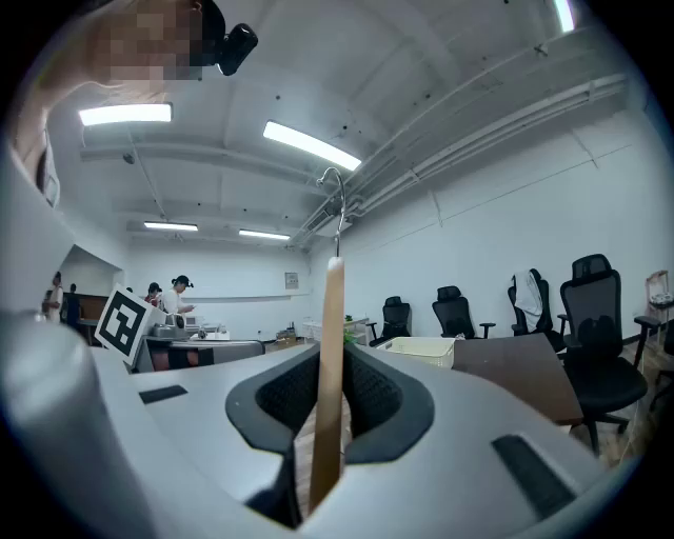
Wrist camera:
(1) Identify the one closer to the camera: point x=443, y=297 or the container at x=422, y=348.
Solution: The container at x=422, y=348.
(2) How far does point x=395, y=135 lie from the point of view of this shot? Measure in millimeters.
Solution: Approximately 1586 mm.
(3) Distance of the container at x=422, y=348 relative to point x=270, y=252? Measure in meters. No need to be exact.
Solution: Approximately 5.05 m.
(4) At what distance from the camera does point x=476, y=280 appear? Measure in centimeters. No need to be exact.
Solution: Approximately 175 cm.
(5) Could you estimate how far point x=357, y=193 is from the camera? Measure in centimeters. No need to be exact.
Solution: Approximately 307 cm.
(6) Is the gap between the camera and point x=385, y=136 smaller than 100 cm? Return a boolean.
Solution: False
